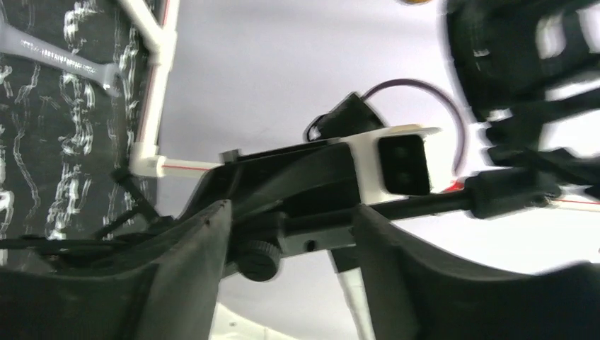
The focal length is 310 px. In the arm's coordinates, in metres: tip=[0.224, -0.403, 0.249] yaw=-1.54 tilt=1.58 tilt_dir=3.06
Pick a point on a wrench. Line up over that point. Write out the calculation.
Wrench: pixel (19, 45)
Spot straight below the gripper: (289, 209)
Gap right in the image ≈ -0.035 m
Gap up in the image ≈ -0.155 m (measured in the arm's xy plane; from this camera angle, the point appears above the landing spot)
Image right, in the arm's axes = (cos(yaw), sin(yaw)) = (cos(-1.54), sin(-1.54)) = (0.031, -1.000)
Image up, in the arm's axes = (-sin(yaw), cos(yaw)) = (1.000, 0.031)
Move = gap right * image right + gap up * image up = -0.035 * (0.031, -1.000) + (-0.155) * (1.000, 0.031) = (-0.156, 0.030) m
Target = tip + move = (0.224, -0.403) + (-0.156, 0.030) = (0.068, -0.373) m
Length of the move = sqrt((-0.156)^2 + 0.030^2) = 0.159 m
Lined up before the move (within 0.02 m)? 0.159 >= 0.02, so no
